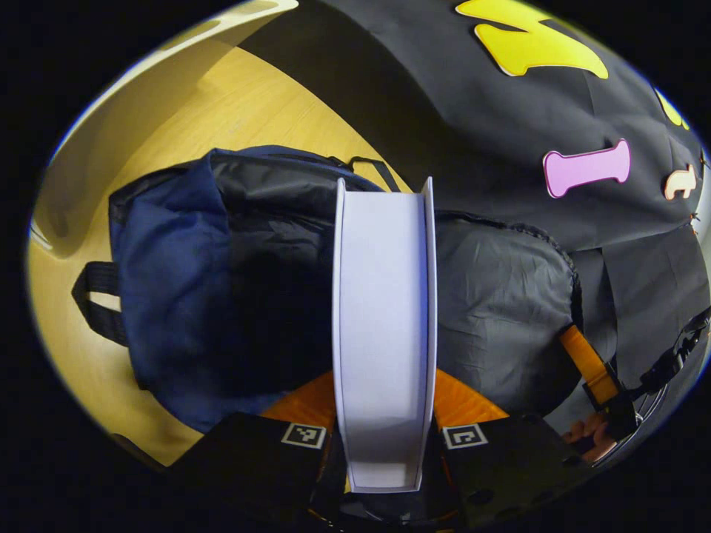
1. Hey, which is nearer the camera, the white paper book at (384, 333) or the surface at (302, 180)?
the white paper book at (384, 333)
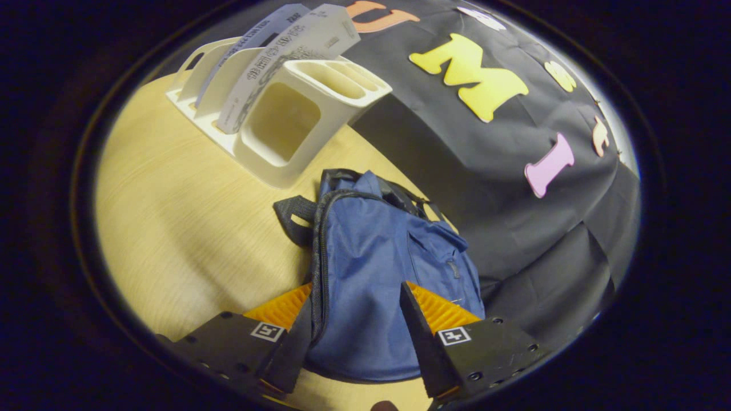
2. Hey, which is nearer the camera, the surface at (236, 217) or the surface at (510, 285)?
the surface at (236, 217)
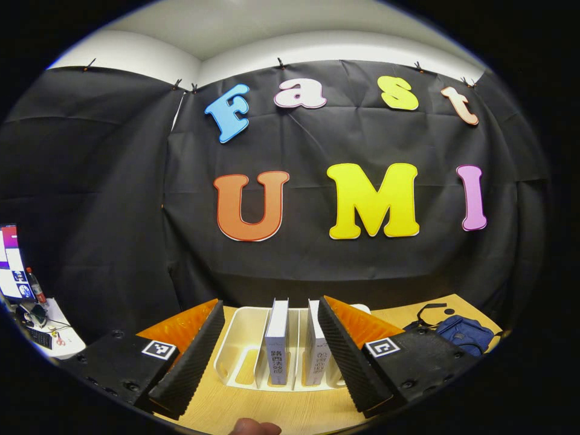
3. Hey, which is nearer the camera, the cream bookshelf at (247, 338) or the surface at (173, 119)?
the cream bookshelf at (247, 338)
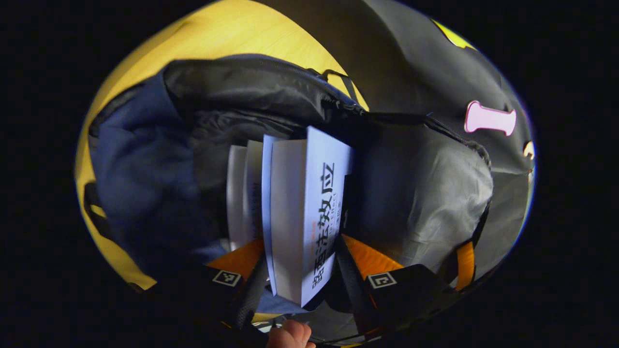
4. Hey, which is nearer the camera, the surface at (366, 89) or the white book at (302, 213)?
the white book at (302, 213)
